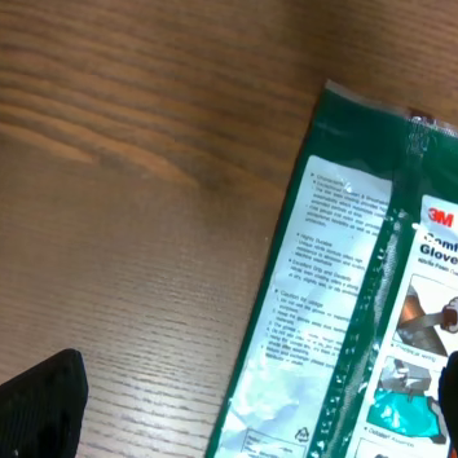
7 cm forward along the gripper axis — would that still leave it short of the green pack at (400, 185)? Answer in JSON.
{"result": true}
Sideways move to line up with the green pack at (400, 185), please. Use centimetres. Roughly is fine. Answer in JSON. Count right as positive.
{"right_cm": 8}
